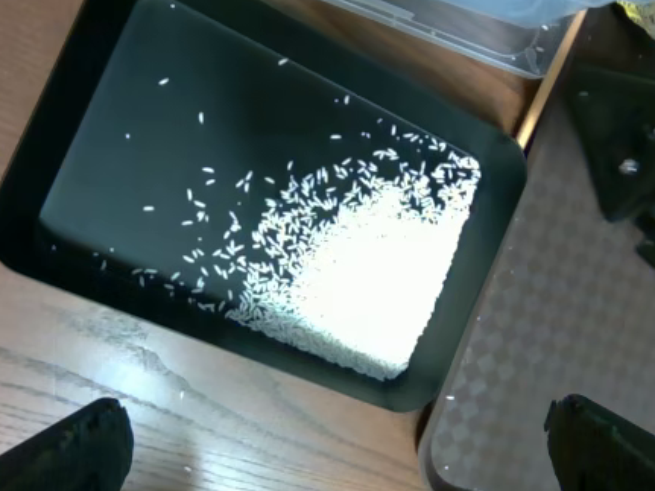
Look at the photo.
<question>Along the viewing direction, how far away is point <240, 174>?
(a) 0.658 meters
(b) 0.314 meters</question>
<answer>b</answer>
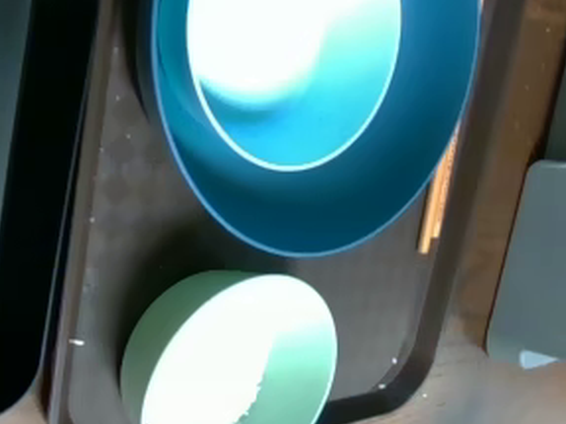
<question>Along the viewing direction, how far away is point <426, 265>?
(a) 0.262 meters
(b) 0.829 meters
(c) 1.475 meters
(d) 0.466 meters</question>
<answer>d</answer>
